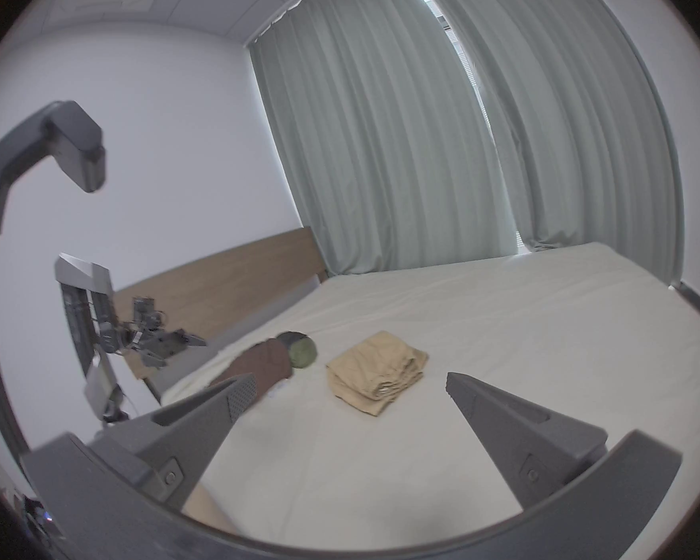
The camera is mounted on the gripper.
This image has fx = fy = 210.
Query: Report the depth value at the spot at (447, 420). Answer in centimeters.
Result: 34.9
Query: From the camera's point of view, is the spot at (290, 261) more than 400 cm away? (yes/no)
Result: No
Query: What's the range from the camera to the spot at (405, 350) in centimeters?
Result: 56.0
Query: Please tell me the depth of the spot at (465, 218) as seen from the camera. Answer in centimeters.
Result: 112.4
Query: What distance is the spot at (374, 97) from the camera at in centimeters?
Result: 104.2
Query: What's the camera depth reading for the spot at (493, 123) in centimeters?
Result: 80.8
